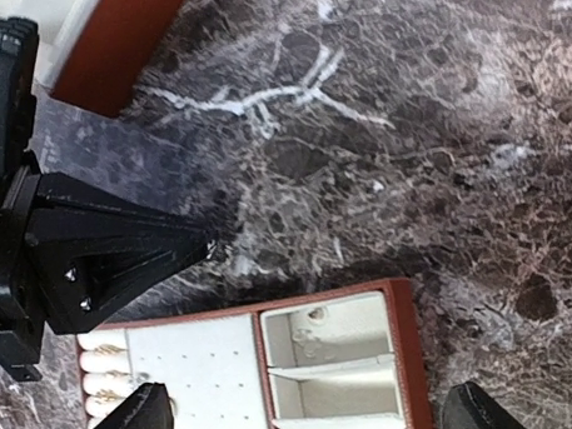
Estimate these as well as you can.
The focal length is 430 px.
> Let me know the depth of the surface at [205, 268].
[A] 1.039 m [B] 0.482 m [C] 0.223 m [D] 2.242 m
C
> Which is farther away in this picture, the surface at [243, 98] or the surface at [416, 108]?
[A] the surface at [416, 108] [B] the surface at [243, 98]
B
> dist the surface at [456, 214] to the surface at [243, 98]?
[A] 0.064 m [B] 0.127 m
B
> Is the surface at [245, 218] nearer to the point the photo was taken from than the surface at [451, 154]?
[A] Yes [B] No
B
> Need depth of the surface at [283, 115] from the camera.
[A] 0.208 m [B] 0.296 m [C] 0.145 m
A
